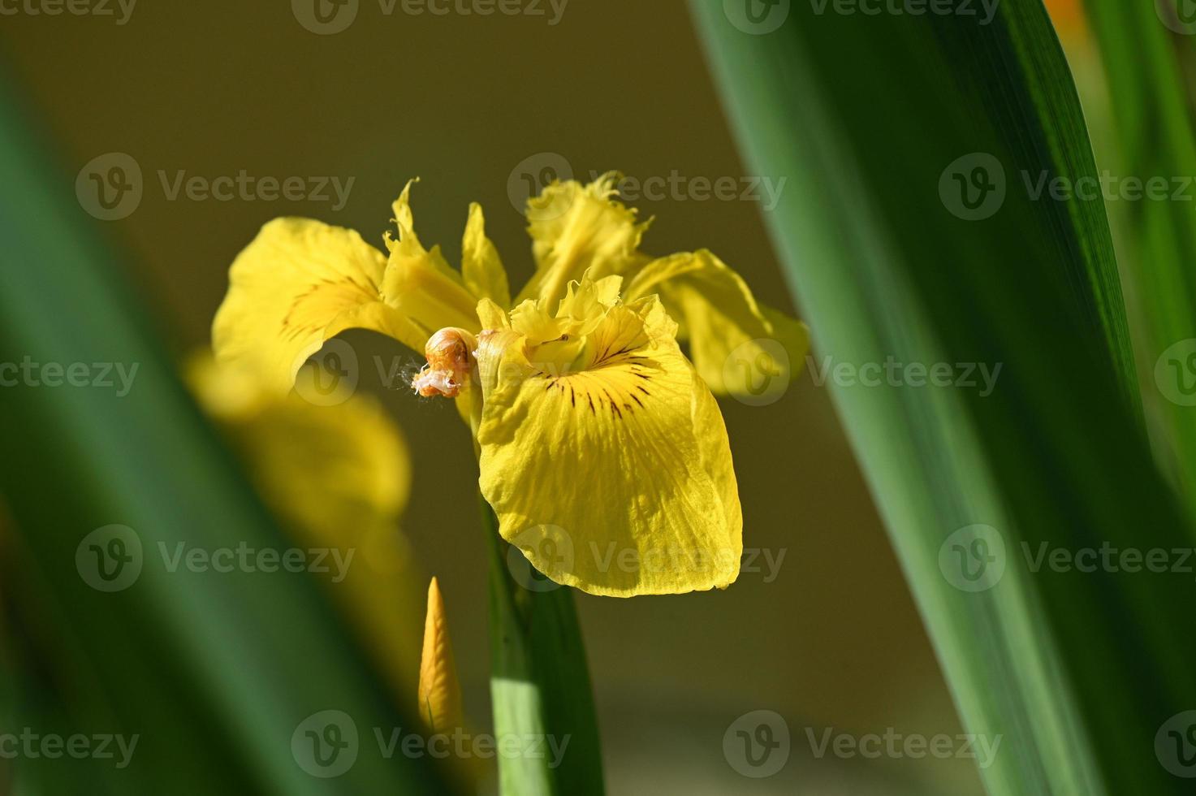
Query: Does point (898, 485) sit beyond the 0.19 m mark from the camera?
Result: no
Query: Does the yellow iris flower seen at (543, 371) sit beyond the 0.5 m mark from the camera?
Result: no
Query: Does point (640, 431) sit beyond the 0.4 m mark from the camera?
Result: no
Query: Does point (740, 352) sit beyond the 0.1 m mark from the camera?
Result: yes
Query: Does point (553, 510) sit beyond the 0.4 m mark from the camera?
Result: no
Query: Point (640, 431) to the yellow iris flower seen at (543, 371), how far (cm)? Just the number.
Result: 1.7
